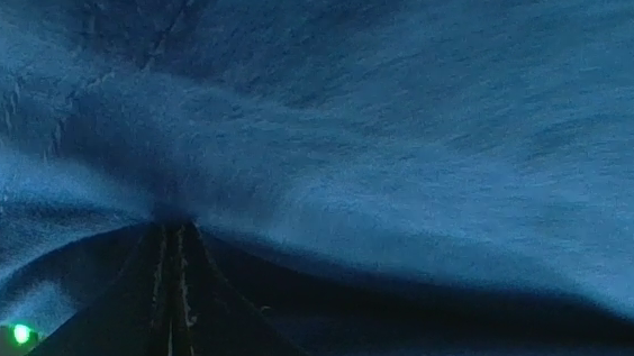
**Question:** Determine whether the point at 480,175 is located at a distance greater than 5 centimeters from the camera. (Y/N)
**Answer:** Y

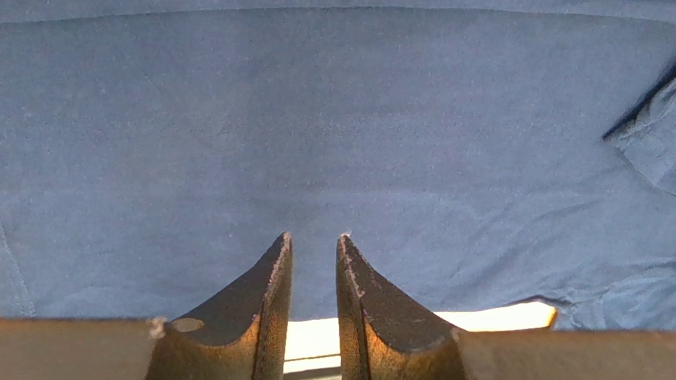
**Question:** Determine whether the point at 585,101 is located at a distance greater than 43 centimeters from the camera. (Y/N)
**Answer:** N

